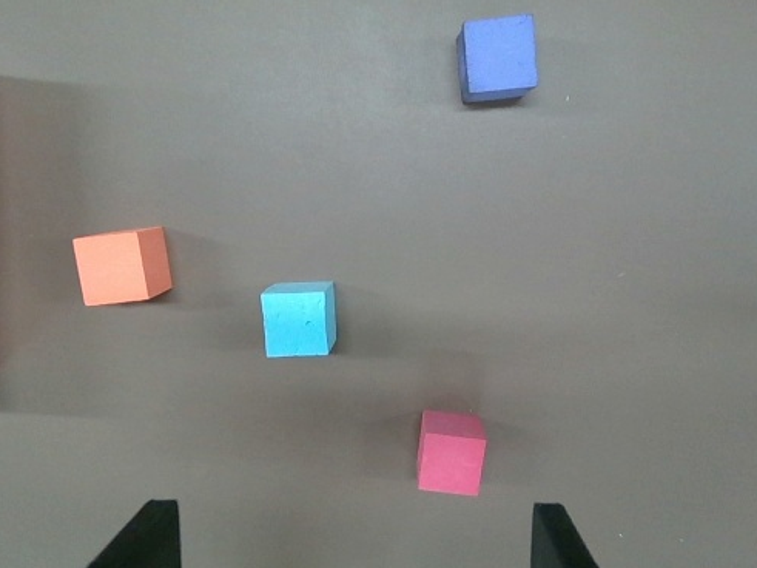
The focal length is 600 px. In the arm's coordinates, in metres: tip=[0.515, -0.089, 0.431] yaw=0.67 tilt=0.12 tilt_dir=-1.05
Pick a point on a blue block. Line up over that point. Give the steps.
Blue block: pixel (495, 48)
Going straight down, the gripper lands at: (393, 262)
Gap right in the image: about 0.089 m
Gap up in the image: about 0.190 m
Image right, in the arm's axes = (cos(yaw), sin(yaw)) = (cos(0.67), sin(0.67)) = (0.784, 0.621)
Image up, in the arm's axes = (-sin(yaw), cos(yaw)) = (-0.621, 0.784)
Move = gap right * image right + gap up * image up = 0.089 * (0.784, 0.621) + 0.190 * (-0.621, 0.784) = (-0.048, 0.204) m
Target = tip + move = (0.515, -0.089) + (-0.048, 0.204) = (0.467, 0.115) m
Distance to move = sqrt((-0.048)^2 + 0.204^2) = 0.210 m
Already lined up (within 0.02 m)? 0.210 >= 0.02, so no
